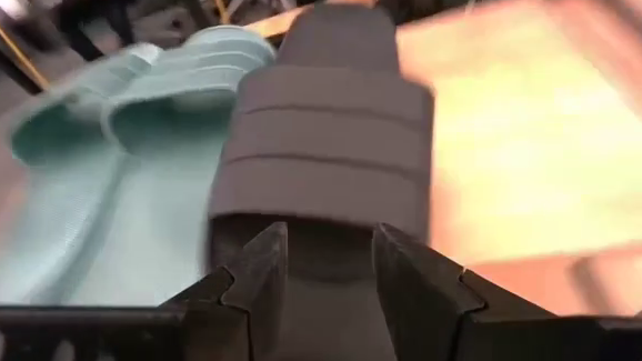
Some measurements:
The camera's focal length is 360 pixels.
the teal slide near (117, 137) distance from viewpoint ... 0.23 m
the teal slide near (117, 137) lateral displacement ... left: 0.13 m
